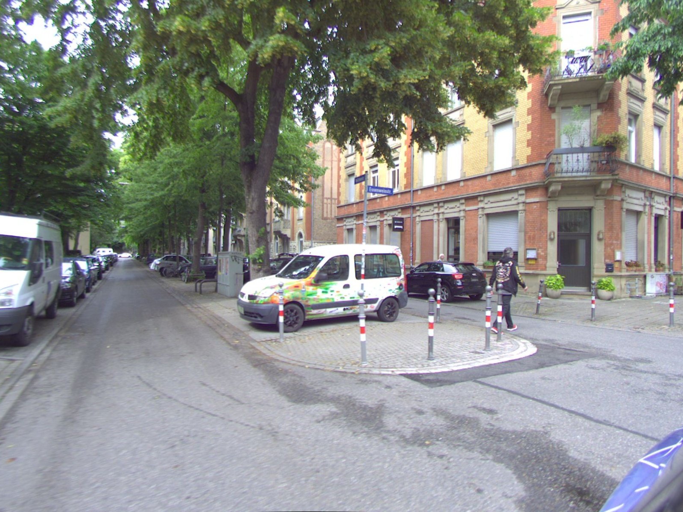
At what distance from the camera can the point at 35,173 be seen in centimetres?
2719

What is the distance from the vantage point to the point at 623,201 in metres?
16.7

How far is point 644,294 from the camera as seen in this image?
17.8m

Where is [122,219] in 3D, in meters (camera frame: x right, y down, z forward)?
(-17.15, -2.78, 31.95)

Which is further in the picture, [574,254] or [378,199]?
[378,199]

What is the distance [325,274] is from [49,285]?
6138mm

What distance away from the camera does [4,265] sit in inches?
274

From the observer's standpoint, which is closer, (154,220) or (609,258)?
(609,258)

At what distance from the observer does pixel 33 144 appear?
25521 millimetres

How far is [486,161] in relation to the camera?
1947 cm

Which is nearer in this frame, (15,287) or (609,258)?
(15,287)

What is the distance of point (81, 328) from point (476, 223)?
54.1ft

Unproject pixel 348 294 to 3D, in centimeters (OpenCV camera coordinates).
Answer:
(15, 81, 922)

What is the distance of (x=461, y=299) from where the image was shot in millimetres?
16887

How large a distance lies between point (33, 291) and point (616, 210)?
18.3 m

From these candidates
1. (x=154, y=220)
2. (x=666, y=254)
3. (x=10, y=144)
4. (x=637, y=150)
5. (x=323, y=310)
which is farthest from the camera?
(x=154, y=220)

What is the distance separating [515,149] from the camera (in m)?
18.2

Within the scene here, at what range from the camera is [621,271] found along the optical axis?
1647 centimetres

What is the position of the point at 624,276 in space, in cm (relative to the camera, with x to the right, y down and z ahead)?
(1066, 74, 1682)

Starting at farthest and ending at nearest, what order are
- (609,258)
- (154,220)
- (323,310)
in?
(154,220)
(609,258)
(323,310)

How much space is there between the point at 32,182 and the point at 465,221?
1028 inches

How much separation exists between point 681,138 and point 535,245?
9148 millimetres

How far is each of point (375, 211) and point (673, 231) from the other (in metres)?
14.6
